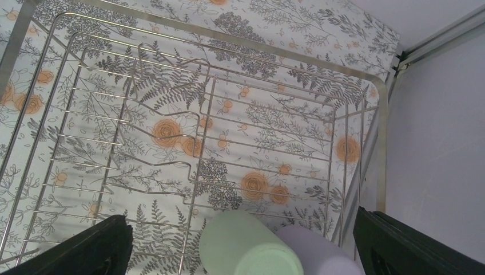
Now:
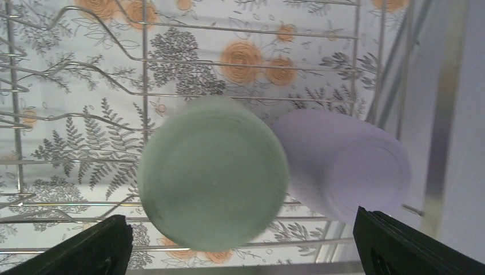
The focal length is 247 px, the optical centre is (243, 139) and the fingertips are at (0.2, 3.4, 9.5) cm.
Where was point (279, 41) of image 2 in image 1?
[280, 174]
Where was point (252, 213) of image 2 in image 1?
out of view
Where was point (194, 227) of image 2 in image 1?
out of view
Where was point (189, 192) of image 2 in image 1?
out of view
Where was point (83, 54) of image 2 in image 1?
[148, 167]
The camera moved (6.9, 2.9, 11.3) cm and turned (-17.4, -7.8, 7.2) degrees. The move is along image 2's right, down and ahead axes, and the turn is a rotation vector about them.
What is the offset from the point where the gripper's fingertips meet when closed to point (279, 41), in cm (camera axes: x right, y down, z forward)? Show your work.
In image 1: (280, 174)
Lens distortion: small
Without the rotation = (280, 174) rotated by (17.4, 7.8, -7.2) degrees = (315, 91)
Parallax in y = 91 - 41 = 50 px
Pixels from centre = 91 - 139 = -48 px
Depth = (focal length × move down - pixels from centre × move ahead) / parallax = (247 × 2.9 - (-48) × 11.3) / 50 = (716.3 - (-542.4)) / 50 = 1258.7 / 50 = 25.2 cm
Right of the camera = (x - centre x) × depth / focal length = (279 - 243) × 25.2 / 247 = 3.7 cm
Down from the camera = (y - centre y) × depth / focal length = (41 - 139) × 25.2 / 247 = -10.0 cm
Offset = (right, down, depth) - fingertips = (3.7, -10.0, 25.2) - (0.2, 3.4, 9.5) = (3.5, -13.4, 15.7) cm
Between the fingers? no
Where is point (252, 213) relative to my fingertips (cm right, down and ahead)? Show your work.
In image 1: out of view, so can't triangulate
Depth by eye ≈ 9.9 cm
Right of the camera = (x - centre x) × depth / focal length = (252 - 243) × 9.9 / 247 = 0.4 cm
Down from the camera = (y - centre y) × depth / focal length = (213 - 139) × 9.9 / 247 = 3.0 cm
Offset = (right, down, depth) - fingertips = (0.4, 3.0, 9.9) - (0.2, 3.4, 9.5) = (0.2, -0.4, 0.4) cm
Between the fingers? maybe
